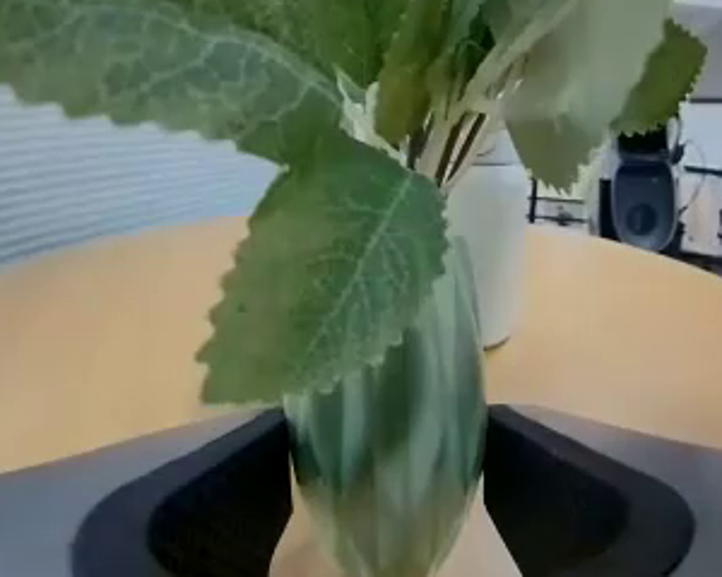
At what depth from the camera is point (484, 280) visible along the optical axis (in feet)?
0.737

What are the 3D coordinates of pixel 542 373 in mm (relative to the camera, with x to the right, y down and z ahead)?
(118, 59, 224)

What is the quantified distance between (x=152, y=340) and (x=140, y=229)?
0.595 meters

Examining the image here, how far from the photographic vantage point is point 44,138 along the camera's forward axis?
511 mm

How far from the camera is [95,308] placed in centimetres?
31.9

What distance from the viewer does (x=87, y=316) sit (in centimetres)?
30.3

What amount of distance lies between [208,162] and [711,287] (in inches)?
39.77

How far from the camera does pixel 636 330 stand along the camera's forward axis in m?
0.257

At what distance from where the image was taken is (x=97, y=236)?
65.7 cm

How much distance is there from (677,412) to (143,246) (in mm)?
648

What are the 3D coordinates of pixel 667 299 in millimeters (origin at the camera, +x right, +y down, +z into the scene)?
(309, 21, 302)

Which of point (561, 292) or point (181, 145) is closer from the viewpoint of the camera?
point (561, 292)

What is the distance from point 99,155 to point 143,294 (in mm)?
480

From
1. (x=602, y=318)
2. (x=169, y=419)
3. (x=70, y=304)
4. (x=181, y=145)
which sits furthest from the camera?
(x=181, y=145)

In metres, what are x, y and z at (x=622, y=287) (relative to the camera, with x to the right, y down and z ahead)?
(0.276, 0.006, 0.336)

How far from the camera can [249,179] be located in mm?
975

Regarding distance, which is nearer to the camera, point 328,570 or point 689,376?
point 328,570

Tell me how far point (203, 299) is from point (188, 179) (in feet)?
1.994

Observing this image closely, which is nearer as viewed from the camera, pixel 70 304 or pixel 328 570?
pixel 328 570

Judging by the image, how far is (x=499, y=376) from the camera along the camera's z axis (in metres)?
0.227

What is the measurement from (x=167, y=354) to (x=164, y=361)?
10 mm

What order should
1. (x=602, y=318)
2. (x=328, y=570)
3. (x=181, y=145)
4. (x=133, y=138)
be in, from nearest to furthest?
(x=328, y=570), (x=602, y=318), (x=133, y=138), (x=181, y=145)

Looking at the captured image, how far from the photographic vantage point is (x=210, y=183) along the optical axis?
877mm
